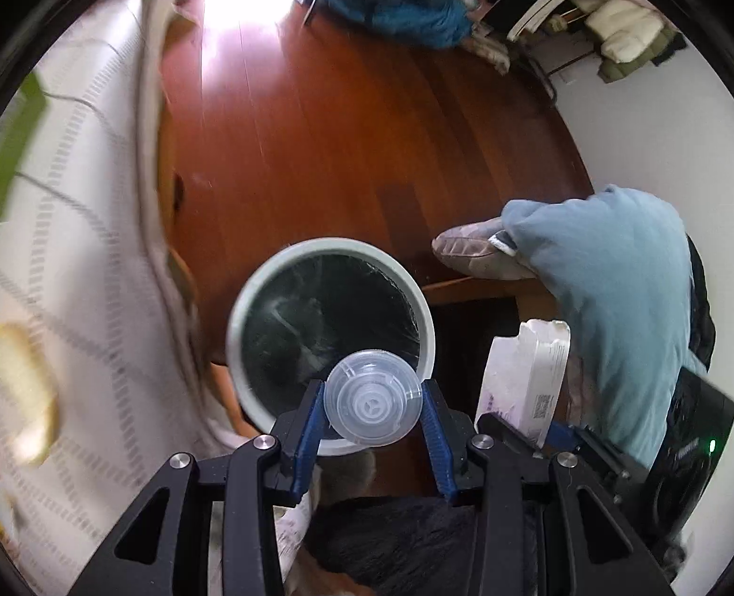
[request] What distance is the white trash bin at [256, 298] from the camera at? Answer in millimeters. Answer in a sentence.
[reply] The estimated depth of the white trash bin at [256, 298] from the camera is 286 mm.
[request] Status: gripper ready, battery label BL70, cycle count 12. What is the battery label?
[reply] BL70
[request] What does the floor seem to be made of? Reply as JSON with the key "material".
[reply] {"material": "wood"}
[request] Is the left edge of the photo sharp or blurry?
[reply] Blurry
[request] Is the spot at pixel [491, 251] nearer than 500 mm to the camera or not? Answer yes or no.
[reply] yes
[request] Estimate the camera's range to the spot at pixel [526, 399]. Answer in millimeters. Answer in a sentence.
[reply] The depth of the spot at pixel [526, 399] is 149 mm.
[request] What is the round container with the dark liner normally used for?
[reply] It is normally used for holding rubbish.
